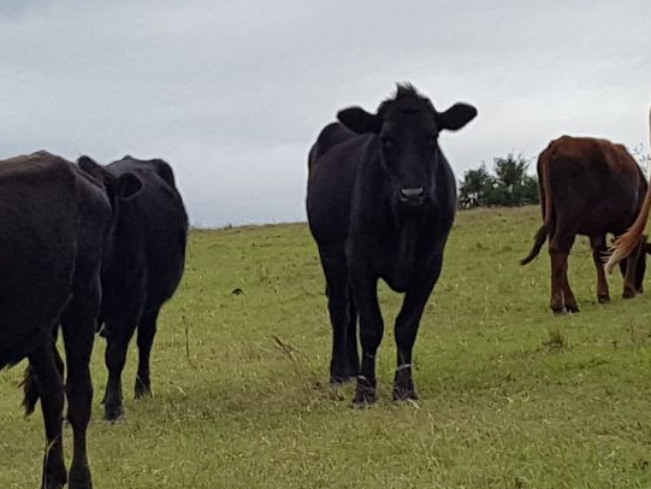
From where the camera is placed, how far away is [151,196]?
1239cm

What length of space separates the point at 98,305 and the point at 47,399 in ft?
2.36

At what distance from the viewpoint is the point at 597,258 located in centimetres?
1580

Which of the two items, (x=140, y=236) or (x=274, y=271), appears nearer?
(x=140, y=236)

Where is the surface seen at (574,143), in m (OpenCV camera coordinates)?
(3.30, -1.33, 17.26)

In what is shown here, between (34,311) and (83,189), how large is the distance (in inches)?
43.0

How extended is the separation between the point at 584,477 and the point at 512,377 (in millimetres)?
4309

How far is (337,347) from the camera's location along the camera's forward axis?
12.7 m

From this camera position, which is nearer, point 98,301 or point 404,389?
point 98,301

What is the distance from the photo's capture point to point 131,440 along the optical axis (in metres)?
10.2

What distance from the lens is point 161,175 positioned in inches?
531

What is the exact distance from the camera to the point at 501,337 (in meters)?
14.0

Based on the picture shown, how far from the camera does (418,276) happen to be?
11314mm

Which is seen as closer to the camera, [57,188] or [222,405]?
[57,188]

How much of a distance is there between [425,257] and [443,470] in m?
4.04

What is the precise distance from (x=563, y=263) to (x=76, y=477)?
911cm

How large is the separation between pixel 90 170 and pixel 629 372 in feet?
14.8

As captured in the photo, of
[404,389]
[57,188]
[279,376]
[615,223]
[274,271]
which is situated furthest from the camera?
[274,271]

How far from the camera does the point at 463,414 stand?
9403 millimetres

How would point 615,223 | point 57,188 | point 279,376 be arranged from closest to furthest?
point 57,188
point 279,376
point 615,223

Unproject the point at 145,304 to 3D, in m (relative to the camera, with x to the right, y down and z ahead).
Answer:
(-1.68, 0.56, 12.31)

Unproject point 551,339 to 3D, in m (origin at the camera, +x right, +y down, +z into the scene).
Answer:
(2.20, 0.92, 12.68)

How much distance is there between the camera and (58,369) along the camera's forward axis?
855 cm
